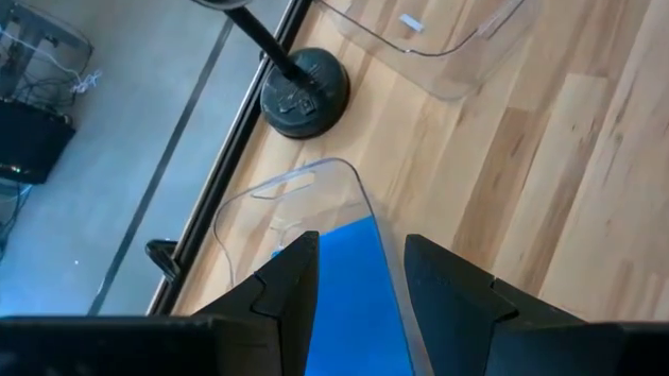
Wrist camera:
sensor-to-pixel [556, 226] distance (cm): 32
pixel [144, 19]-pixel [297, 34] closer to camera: pixel [297, 34]
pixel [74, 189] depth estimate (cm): 216
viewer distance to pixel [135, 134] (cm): 205
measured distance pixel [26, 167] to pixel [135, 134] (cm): 84
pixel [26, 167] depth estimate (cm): 221
